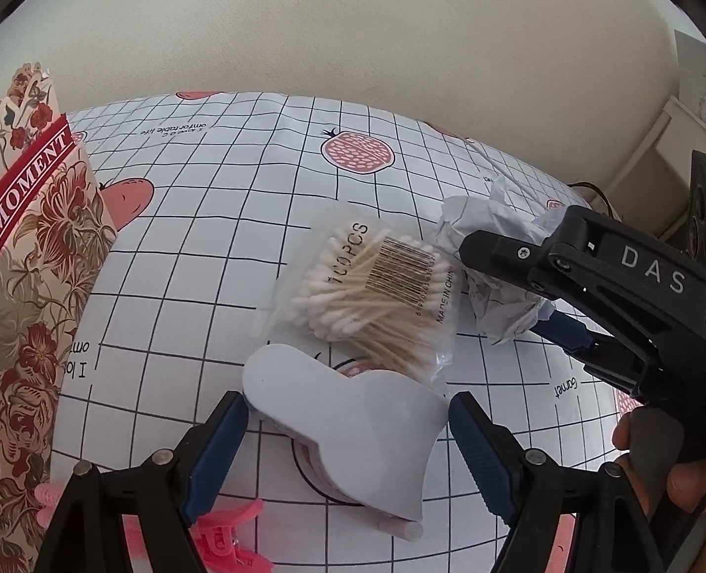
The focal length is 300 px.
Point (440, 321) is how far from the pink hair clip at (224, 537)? 12.4 centimeters
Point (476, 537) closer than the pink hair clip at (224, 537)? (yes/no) no
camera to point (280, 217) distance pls 17.7 centimeters
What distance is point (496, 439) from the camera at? 7.5 centimeters
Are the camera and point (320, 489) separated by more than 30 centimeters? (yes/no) no
